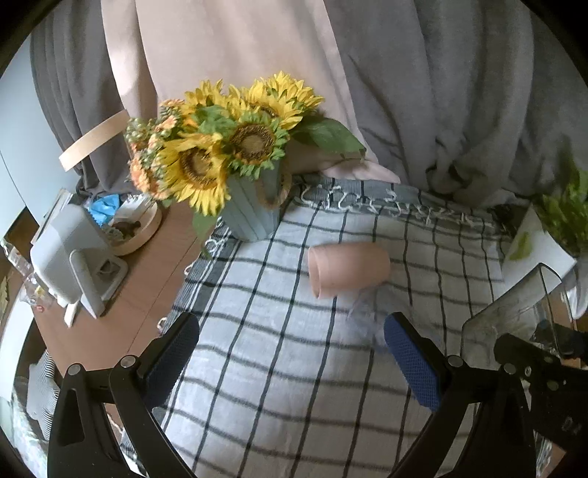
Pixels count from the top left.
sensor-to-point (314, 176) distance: 45 cm.
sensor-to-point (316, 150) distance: 41 cm.
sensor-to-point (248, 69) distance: 30 cm.
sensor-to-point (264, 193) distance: 31 cm.
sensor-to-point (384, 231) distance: 40 cm.
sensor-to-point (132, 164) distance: 22 cm.
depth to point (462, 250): 34 cm.
